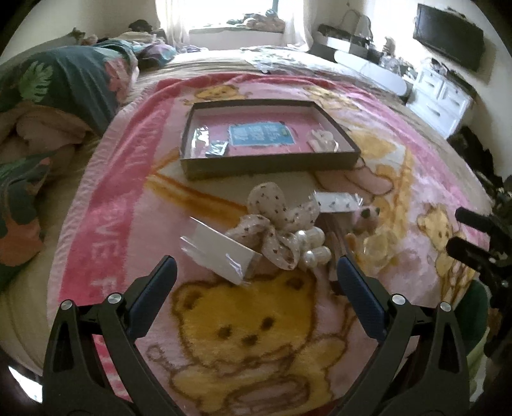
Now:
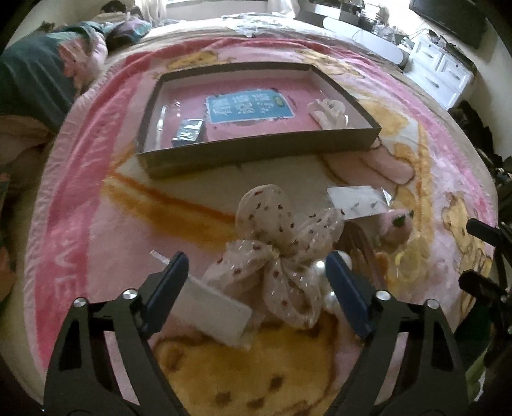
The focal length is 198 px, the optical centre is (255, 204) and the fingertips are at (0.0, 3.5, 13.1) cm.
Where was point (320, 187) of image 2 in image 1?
[309, 192]
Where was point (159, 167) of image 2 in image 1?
[195, 171]
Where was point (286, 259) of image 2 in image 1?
[278, 230]
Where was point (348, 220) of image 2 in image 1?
[326, 213]
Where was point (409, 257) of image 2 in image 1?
[375, 241]
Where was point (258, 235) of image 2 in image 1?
[261, 213]
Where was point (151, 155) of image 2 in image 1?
[190, 161]
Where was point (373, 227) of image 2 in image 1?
[346, 220]
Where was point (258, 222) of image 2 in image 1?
[261, 206]
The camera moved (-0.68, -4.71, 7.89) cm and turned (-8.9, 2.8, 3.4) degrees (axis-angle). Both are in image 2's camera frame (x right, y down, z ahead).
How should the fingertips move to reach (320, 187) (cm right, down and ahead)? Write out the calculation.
In image 1: (309, 192)
Lens distortion: small
Without the rotation = (309, 192) rotated by (8.9, -2.8, -3.4) degrees = (298, 158)
Parallax in y = 158 - 187 = -29 px
Pixels from centre = 158 - 204 = -46 px
Depth = (focal length * move down - pixels from centre * move ahead) / parallax = (198 * (-4.71) - (-46) * 7.89) / (-29) = (-932.58 - (-362.94)) / (-29) = -569.64 / (-29) = 19.6 cm
Right of the camera: about 6.7 cm
Down from the camera: about -1.7 cm
Offset = (right, down, depth) - fingertips = (6.7, -1.7, 19.6) - (0.0, 3.5, 13.1) = (6.7, -5.2, 6.5) cm
Between the fingers? no
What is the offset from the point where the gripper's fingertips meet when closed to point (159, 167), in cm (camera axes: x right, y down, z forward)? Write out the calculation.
In image 1: (195, 171)
Lens distortion: large, but it mostly cancels out here
Without the rotation = (195, 171) rotated by (8.9, -2.8, -3.4) degrees = (179, 142)
Parallax in y = 142 - 167 = -25 px
Pixels from centre = 142 - 204 = -62 px
Depth = (focal length * move down - pixels from centre * move ahead) / parallax = (198 * (-4.71) - (-62) * 7.89) / (-25) = (-932.58 - (-489.18)) / (-25) = -443.4 / (-25) = 17.7 cm
Right of the camera: about -9.4 cm
Down from the camera: about -3.6 cm
Offset = (right, down, depth) - fingertips = (-9.4, -3.6, 17.7) - (0.0, 3.5, 13.1) = (-9.4, -7.1, 4.6) cm
Between the fingers? no
